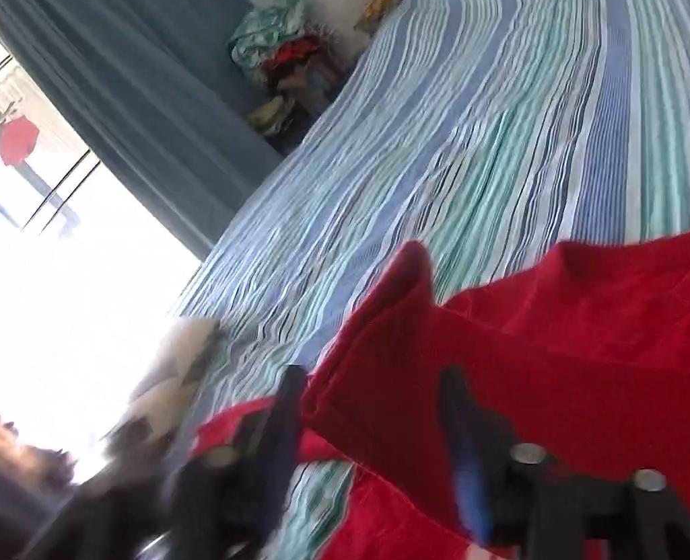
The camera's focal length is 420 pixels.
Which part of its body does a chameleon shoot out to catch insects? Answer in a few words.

Its long, sticky tongue

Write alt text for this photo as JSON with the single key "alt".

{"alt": "A tilted view of a gripper over a red garment lying on a striped bed cover, with a curtain and bright window to the left."}

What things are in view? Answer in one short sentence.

A red garment on a striped bed cover, a blue-grey curtain, a bright window, a pile of cloth and dark gripper fingers are in view.

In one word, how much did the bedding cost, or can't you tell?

Unknown

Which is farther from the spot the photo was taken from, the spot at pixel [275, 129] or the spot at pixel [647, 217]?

the spot at pixel [275, 129]

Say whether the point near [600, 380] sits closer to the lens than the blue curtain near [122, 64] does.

yes

